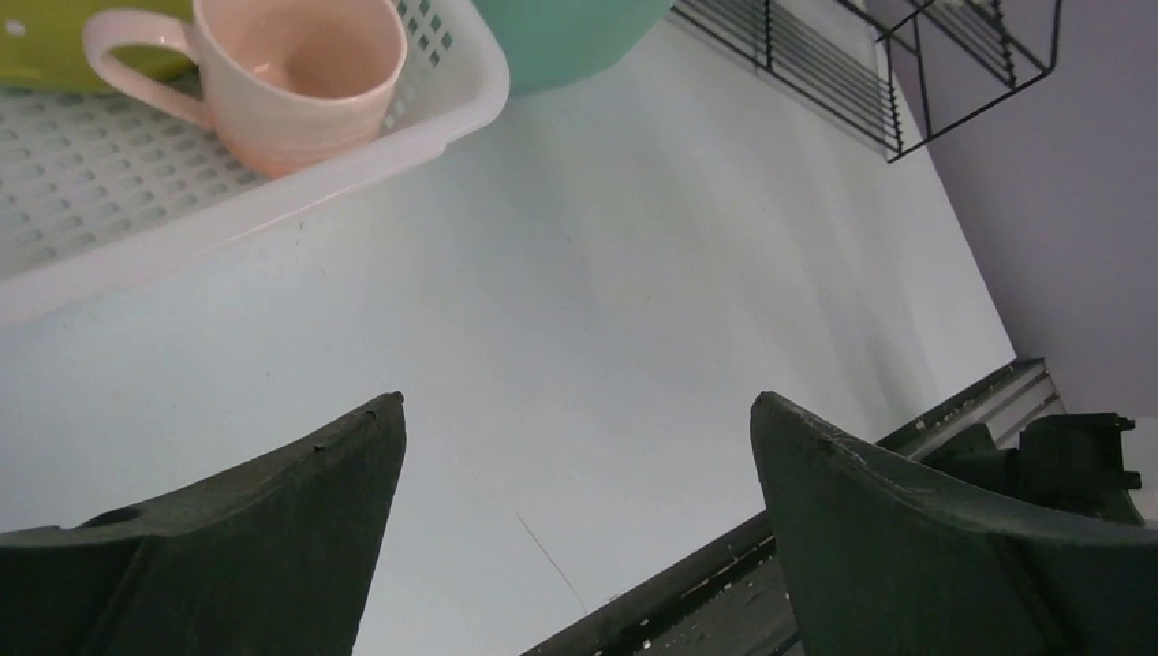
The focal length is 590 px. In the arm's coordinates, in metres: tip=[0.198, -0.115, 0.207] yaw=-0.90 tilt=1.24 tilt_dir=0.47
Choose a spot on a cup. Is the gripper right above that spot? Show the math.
Cup: at (299, 60)
Going straight down, the gripper lands at: (397, 466)
Error right in the picture: about -0.081 m
Error up in the picture: about 0.220 m
Picture right, in the arm's axes = (cos(yaw), sin(yaw)) = (cos(-0.90), sin(-0.90)) = (0.622, -0.783)
Picture up, in the arm's axes = (-sin(yaw), cos(yaw)) = (0.783, 0.622)
Move = error right * picture right + error up * picture up = -0.081 * (0.622, -0.783) + 0.220 * (0.783, 0.622) = (0.122, 0.200) m
Goal = tip + move = (0.198, -0.115) + (0.122, 0.200) = (0.320, 0.085) m
Length of the move = sqrt(0.122^2 + 0.200^2) = 0.234 m
Lined up (within 0.02 m)? 0.234 >= 0.02, so no
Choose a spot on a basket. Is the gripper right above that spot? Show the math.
Basket: at (130, 194)
Going straight down, the gripper lands at: (397, 466)
Error right in the picture: about -0.143 m
Error up in the picture: about 0.125 m
Picture right, in the arm's axes = (cos(yaw), sin(yaw)) = (cos(-0.90), sin(-0.90)) = (0.622, -0.783)
Picture up, in the arm's axes = (-sin(yaw), cos(yaw)) = (0.783, 0.622)
Move = error right * picture right + error up * picture up = -0.143 * (0.622, -0.783) + 0.125 * (0.783, 0.622) = (0.009, 0.190) m
Goal = tip + move = (0.198, -0.115) + (0.009, 0.190) = (0.207, 0.075) m
Length of the move = sqrt(0.009^2 + 0.190^2) = 0.190 m
Lined up (within 0.02 m)? 0.190 >= 0.02, so no
